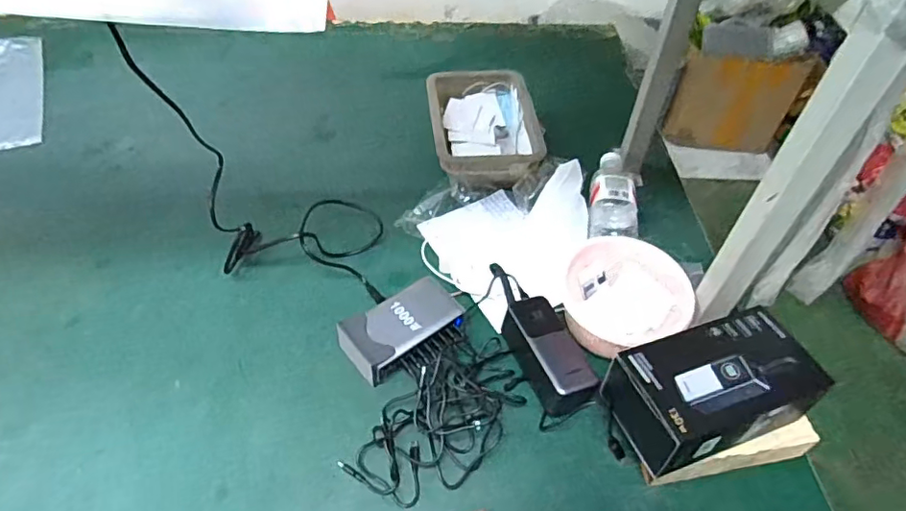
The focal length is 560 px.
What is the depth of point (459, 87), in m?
0.830
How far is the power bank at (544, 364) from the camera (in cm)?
63.8
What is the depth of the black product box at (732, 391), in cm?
55.8
